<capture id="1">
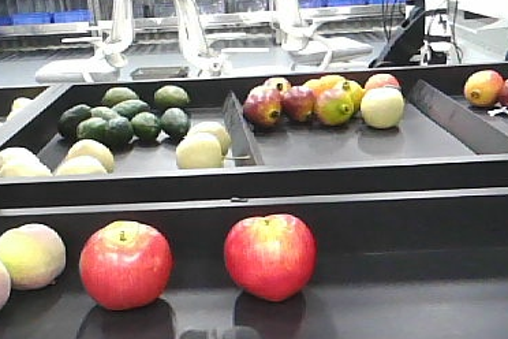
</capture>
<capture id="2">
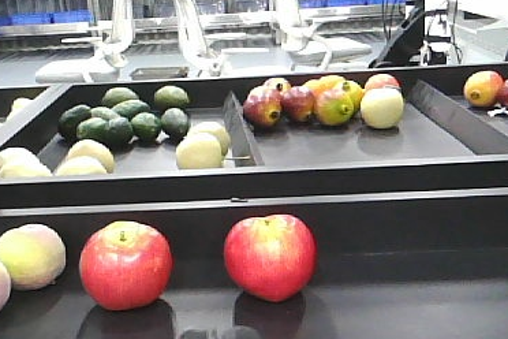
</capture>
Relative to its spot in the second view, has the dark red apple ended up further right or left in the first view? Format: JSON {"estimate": "left"}
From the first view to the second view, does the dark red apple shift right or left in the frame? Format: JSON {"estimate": "right"}
